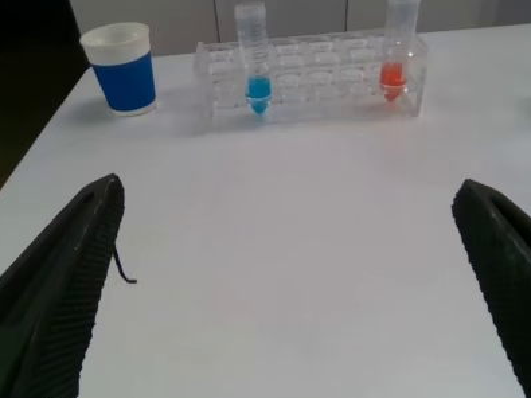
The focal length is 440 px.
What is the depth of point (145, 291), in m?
0.319
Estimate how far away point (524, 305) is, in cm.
8.4
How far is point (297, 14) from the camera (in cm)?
132.3
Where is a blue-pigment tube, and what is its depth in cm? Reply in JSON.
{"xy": [250, 12], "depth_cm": 43.7}
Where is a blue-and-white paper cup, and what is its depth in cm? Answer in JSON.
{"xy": [116, 45], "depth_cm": 46.6}
